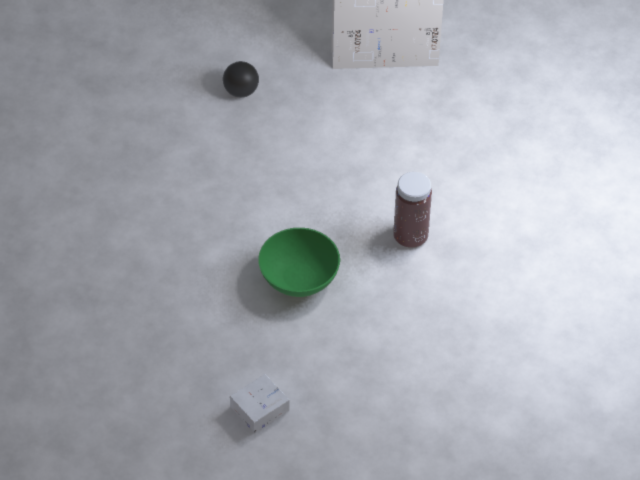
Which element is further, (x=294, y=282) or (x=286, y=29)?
(x=286, y=29)

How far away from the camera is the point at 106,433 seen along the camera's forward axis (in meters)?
3.496

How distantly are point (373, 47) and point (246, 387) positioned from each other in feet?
2.544

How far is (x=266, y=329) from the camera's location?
363.0cm

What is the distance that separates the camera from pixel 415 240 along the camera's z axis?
3.721m

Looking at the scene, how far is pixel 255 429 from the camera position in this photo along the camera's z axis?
3493 millimetres

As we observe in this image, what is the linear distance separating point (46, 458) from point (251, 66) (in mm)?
870

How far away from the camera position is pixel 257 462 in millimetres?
3464

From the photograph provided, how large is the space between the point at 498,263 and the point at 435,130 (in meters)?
0.321

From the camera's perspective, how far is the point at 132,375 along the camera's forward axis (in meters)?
3.568

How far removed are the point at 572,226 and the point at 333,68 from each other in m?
0.559

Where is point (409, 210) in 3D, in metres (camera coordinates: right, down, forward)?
(0.152, -0.050, 3.658)

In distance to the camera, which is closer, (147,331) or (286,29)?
(147,331)

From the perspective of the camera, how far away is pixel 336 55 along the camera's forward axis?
397.7cm

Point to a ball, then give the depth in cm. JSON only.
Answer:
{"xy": [240, 79], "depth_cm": 390.8}

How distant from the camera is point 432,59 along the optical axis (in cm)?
399.9

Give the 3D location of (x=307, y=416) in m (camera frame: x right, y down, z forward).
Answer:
(-0.020, 0.288, 3.521)

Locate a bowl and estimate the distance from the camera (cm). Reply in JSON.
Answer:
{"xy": [299, 261], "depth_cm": 371.5}

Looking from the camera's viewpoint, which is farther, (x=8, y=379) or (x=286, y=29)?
(x=286, y=29)
